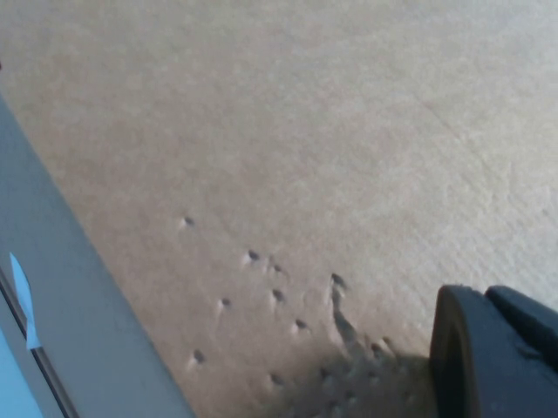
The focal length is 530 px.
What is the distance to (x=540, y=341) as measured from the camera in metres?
0.090

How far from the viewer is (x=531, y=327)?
0.310 ft

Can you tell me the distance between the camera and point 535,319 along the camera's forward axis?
3.80 inches

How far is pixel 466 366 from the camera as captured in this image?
8.5cm

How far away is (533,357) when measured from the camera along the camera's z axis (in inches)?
3.39

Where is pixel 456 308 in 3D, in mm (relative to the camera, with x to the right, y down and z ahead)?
(36, 18, 104)

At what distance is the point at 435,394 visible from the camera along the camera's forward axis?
0.113 meters

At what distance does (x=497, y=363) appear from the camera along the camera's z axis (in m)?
0.084

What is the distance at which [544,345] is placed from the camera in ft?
0.293
